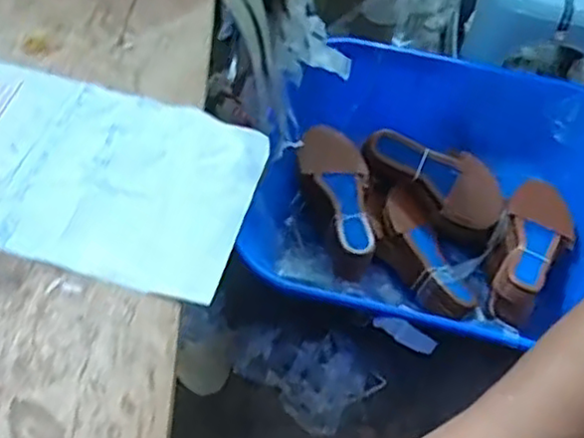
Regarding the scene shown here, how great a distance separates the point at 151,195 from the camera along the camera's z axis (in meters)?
0.402

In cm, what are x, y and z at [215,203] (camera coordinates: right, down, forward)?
(-4.5, -0.9, 39.7)

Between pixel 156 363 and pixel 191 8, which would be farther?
pixel 191 8

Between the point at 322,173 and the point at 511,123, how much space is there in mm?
384

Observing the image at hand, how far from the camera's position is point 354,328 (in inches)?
43.59

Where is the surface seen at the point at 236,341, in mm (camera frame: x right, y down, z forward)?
(-88, 193, 1073)

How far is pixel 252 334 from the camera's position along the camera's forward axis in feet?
3.552

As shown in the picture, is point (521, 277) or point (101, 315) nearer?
point (101, 315)

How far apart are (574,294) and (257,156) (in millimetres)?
782

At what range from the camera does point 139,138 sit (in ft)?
1.387

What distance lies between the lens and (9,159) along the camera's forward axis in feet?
1.355

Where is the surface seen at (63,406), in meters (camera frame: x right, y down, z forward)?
(-0.113, 0.093, 0.337)

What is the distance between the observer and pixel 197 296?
0.364 metres

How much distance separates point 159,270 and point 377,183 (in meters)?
0.835

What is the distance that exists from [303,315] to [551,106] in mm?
578

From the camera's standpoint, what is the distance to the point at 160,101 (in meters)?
0.448

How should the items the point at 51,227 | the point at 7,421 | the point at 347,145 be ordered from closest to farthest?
the point at 7,421, the point at 51,227, the point at 347,145

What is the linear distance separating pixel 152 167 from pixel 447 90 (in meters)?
0.951

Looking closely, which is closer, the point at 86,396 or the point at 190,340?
the point at 86,396

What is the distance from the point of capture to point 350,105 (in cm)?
130.0

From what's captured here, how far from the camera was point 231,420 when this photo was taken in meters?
1.035

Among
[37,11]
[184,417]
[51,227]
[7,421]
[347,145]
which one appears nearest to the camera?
[7,421]

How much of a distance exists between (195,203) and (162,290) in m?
0.057
